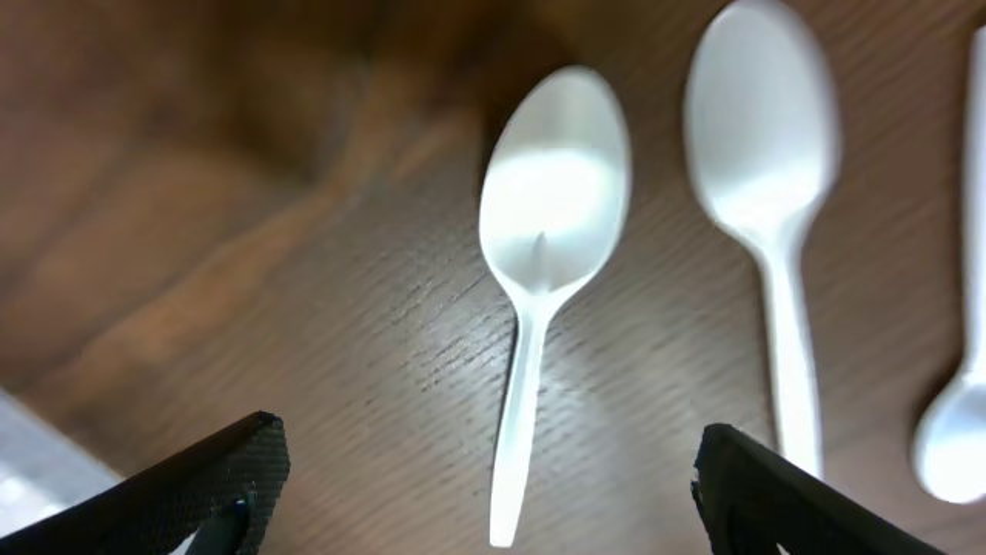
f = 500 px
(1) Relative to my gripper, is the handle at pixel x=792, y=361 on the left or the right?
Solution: Going by the photo, right.
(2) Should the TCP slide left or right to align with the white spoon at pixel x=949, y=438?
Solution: For the white spoon at pixel x=949, y=438, it's right.
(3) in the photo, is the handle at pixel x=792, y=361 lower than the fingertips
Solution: No.
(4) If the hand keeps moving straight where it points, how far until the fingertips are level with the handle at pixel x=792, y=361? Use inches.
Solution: 2.6 inches.
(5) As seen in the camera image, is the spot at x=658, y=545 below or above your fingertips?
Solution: In the camera image, the spot at x=658, y=545 is below the fingertips.
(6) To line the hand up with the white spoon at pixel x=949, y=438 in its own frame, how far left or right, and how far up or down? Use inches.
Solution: Move the gripper 6.4 inches to the right and 2.1 inches down.
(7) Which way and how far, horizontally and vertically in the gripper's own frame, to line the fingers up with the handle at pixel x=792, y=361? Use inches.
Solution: The sideways and vertical offset from the gripper's axis to the handle at pixel x=792, y=361 is 3.9 inches to the right and 0.9 inches down.
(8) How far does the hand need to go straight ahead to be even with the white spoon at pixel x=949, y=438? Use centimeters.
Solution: It's 6.5 centimeters.
